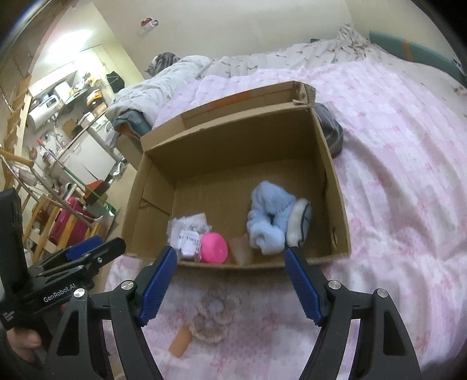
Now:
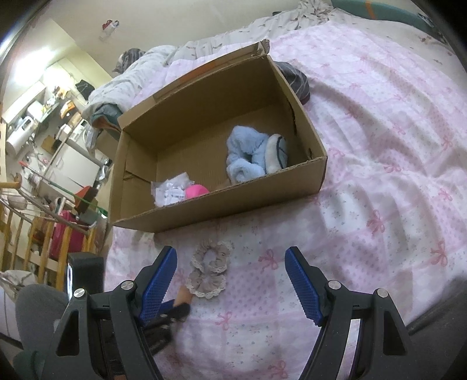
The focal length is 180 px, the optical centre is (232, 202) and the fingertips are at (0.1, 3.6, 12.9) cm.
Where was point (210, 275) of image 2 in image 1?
[213, 323]
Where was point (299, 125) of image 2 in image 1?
[330, 198]
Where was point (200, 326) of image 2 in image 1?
[194, 363]
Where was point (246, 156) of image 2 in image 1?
[269, 215]
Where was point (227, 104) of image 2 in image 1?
[258, 149]
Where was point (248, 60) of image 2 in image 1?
[290, 109]
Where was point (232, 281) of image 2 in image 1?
[232, 331]
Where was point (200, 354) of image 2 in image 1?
out of view
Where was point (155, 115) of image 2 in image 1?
[181, 145]
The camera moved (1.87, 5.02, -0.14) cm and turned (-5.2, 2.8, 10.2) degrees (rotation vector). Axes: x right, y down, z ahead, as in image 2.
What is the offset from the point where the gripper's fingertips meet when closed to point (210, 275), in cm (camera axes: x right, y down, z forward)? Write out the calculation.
Match in image 1: (213, 323)
Lens distortion: too large to triangulate
Estimated depth ≈ 20.6 cm
Right of the camera ≈ -2.6 cm
Down from the camera ≈ 8.9 cm
From the fingertips = (right, down, depth) - fingertips = (-2.6, 8.9, 20.6) - (0.1, 3.6, 12.9) = (-2.7, 5.3, 7.7) cm
Between the fingers? no
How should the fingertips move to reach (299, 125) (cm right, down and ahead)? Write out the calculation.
Match in image 1: (330, 198)
Lens distortion: too large to triangulate
Estimated depth ≈ 18.9 cm
Right of the camera ≈ 8.0 cm
Down from the camera ≈ -9.1 cm
From the fingertips = (right, down, depth) - fingertips = (8.0, -9.1, 18.9) - (0.1, 3.6, 12.9) = (7.9, -12.7, 6.0) cm
Between the fingers? no
